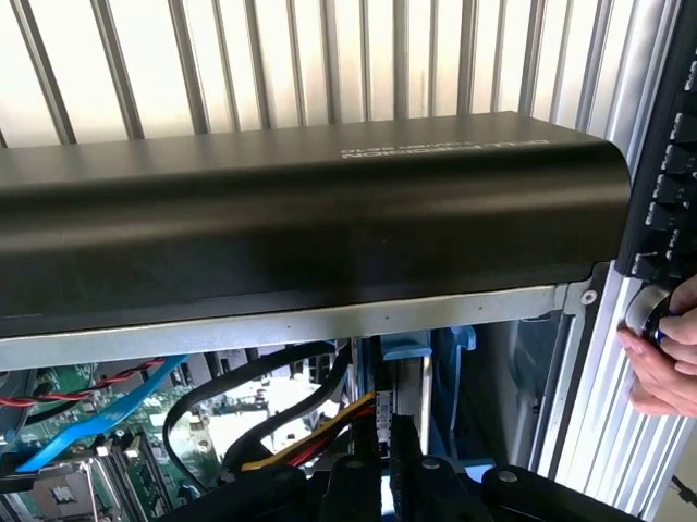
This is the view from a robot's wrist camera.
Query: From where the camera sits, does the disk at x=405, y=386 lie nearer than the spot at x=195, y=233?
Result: No.
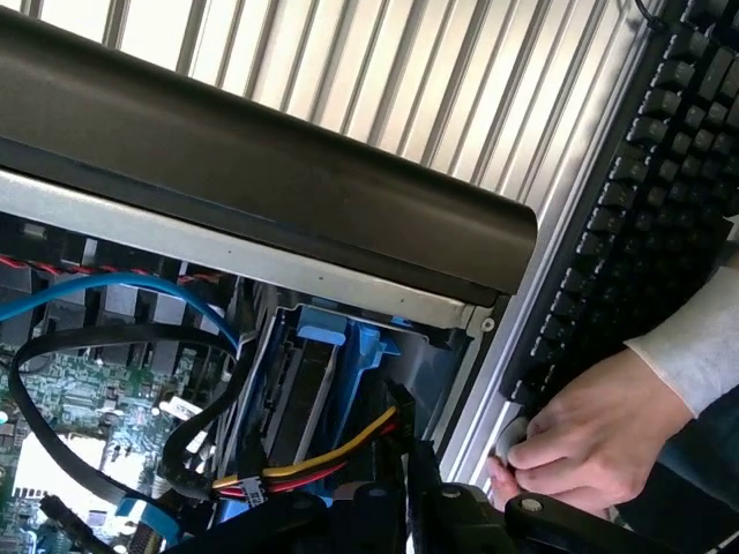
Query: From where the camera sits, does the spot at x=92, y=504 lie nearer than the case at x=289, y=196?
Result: No.
